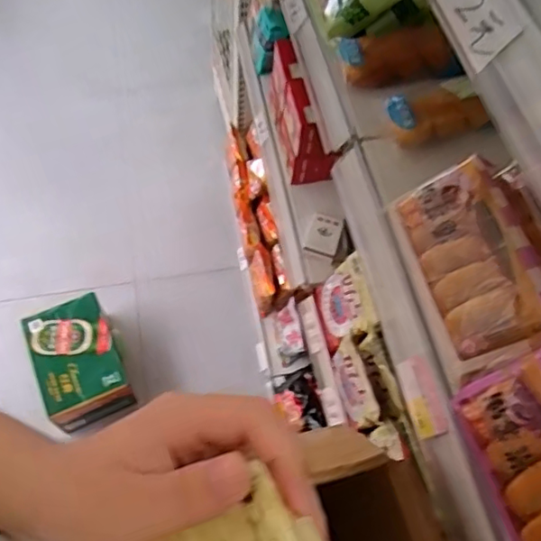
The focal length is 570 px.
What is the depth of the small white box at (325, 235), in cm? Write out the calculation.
Edge pixels: (330, 215), (318, 255)
Physical size: about 7.3 cm
Size in the image = sqrt((330 - 318)^2 + (255 - 215)^2) = 42 px
Distance = focal length * physical size / size in the image = 570 * 7.3 / 42 = 99.1 cm
